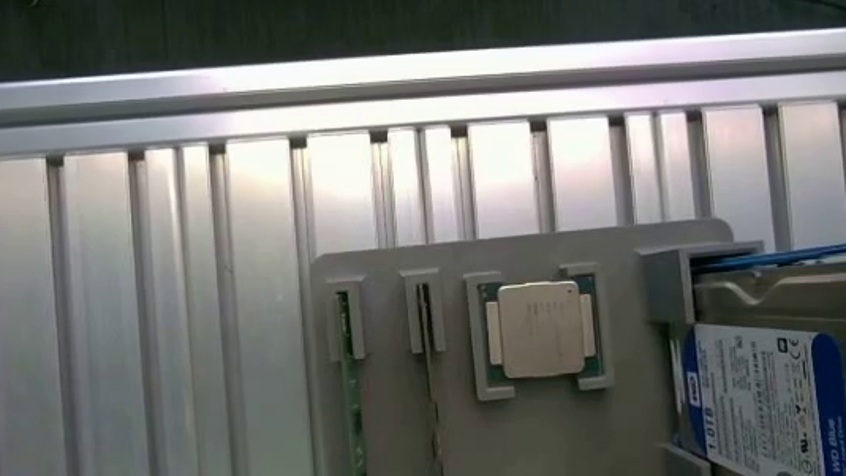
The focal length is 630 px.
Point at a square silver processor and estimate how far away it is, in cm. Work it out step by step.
Location: (541, 326)
Opposite edges: (536, 281), (544, 376)
Apparent size = sqrt((544 - 536)^2 + (376 - 281)^2) = 95 px
Real size: about 4.3 cm
Depth = focal length * real size / apparent size = 630 * 4.3 / 95 = 28.5 cm
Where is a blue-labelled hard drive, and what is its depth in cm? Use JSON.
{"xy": [767, 427], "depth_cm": 22.2}
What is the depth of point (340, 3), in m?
1.16
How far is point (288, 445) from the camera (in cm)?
30.2
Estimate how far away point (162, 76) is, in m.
0.30
